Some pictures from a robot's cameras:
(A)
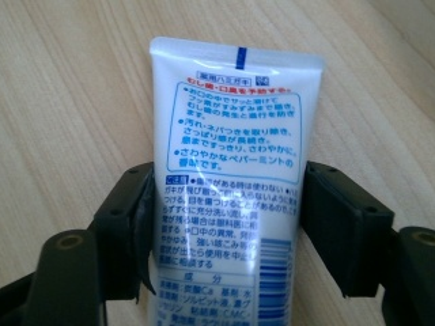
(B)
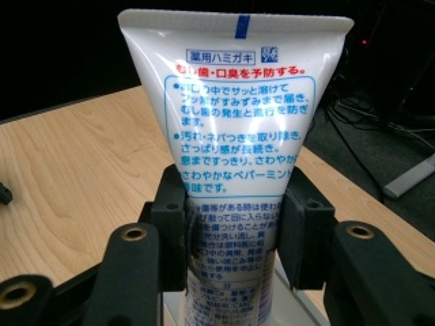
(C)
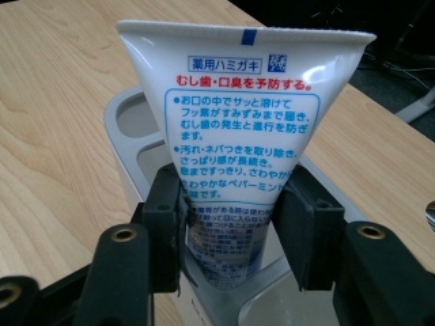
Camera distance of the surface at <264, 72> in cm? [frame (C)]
approx. 7.2 cm

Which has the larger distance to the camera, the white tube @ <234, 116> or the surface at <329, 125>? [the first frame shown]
the surface at <329, 125>

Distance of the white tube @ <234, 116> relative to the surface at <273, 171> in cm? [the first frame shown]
approx. 1.9 cm

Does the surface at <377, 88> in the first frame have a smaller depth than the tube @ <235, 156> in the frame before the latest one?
no

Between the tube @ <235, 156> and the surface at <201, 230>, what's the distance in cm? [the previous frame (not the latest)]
approx. 2.3 cm

